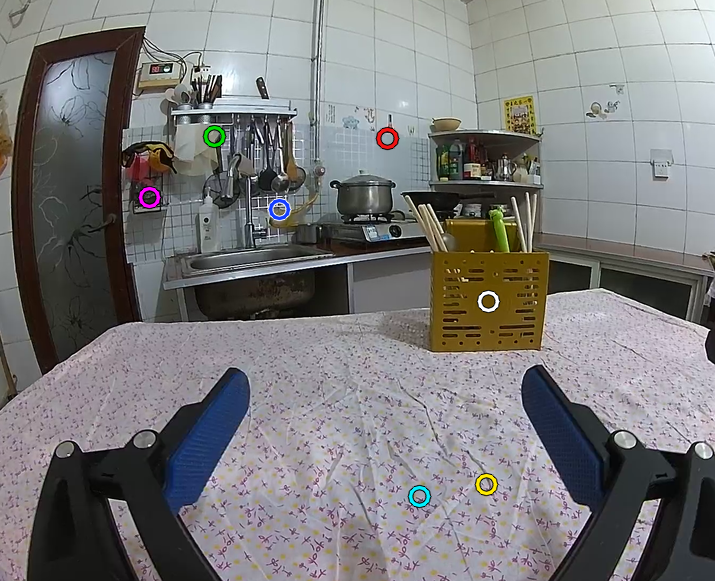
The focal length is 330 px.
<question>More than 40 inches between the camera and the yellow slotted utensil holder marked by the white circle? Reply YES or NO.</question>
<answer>NO</answer>
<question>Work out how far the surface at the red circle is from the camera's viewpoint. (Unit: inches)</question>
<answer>70.6 inches</answer>
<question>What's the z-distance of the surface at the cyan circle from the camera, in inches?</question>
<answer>7.5 inches</answer>
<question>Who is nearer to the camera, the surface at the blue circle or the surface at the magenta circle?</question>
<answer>the surface at the magenta circle</answer>
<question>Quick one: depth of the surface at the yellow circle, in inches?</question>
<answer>7.5 inches</answer>
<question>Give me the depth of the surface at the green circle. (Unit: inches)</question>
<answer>46.5 inches</answer>
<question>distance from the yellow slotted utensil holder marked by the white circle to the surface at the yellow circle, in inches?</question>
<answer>9.6 inches</answer>
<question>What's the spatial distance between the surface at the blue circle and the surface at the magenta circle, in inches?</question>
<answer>24.9 inches</answer>
